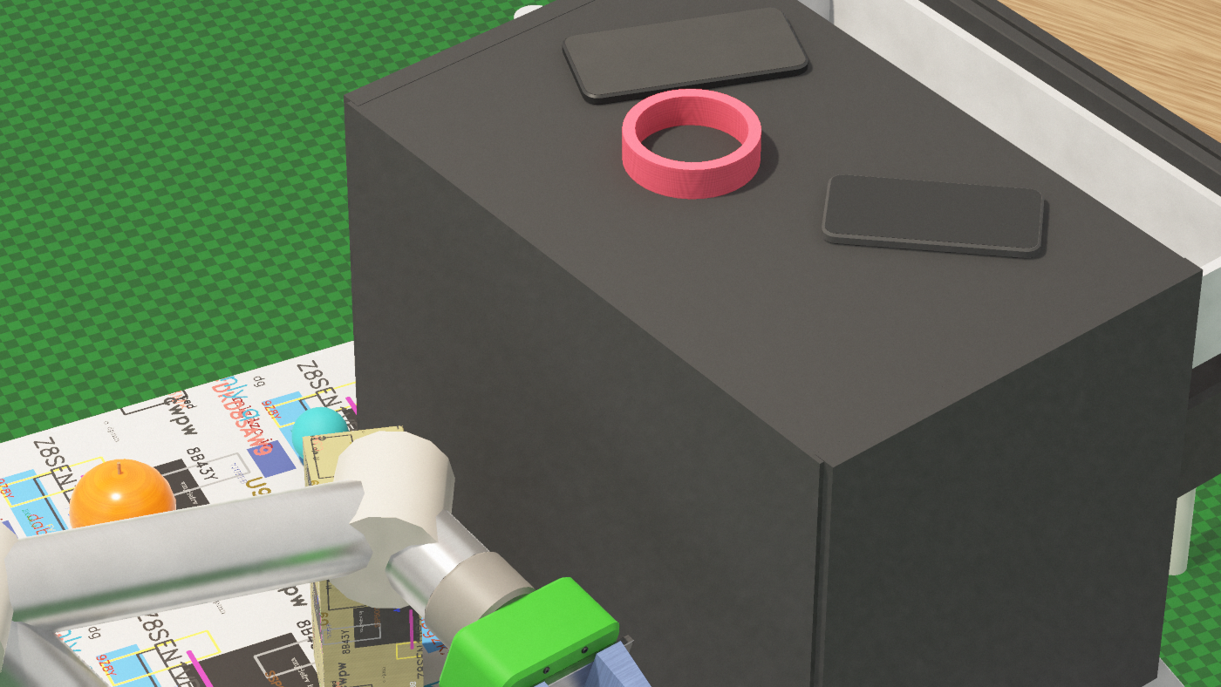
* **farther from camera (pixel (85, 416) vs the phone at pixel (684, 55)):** Pixel (85, 416)
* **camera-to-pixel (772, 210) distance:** 2.86 m
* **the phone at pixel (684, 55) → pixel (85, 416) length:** 1.50 m
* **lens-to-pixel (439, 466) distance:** 2.80 m
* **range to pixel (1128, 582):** 2.94 m
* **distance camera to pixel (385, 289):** 3.01 m
